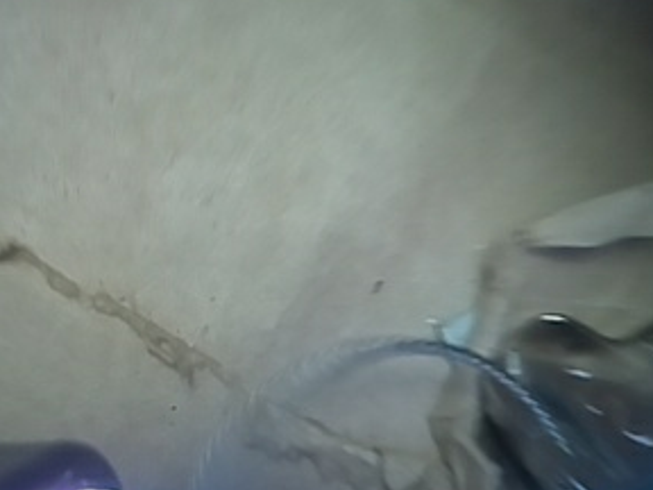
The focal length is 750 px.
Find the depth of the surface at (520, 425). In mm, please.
98
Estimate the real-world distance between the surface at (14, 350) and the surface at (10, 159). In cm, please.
2.5
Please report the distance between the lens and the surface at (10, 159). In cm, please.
10.1
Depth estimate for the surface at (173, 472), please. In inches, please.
3.9
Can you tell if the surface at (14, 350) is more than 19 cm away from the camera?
No
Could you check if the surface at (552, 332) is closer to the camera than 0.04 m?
No
